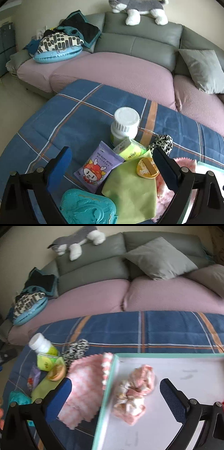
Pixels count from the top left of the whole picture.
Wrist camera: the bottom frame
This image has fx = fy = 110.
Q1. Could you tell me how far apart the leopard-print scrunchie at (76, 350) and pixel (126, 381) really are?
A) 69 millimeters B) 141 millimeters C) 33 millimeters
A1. B)

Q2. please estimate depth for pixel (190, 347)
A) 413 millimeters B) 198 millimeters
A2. B)

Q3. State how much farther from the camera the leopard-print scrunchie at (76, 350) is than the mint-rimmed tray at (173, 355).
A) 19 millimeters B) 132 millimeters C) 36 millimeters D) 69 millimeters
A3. D)

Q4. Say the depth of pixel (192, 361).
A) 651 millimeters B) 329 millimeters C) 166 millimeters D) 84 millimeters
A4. C)

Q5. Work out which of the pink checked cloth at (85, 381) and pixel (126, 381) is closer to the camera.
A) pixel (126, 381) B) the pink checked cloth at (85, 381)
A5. A)

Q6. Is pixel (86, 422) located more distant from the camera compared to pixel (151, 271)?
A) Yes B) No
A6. B)

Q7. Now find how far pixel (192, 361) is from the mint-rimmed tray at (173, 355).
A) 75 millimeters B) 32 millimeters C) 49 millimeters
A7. C)

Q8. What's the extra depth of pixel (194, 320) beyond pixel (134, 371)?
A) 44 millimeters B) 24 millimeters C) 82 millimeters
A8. C)

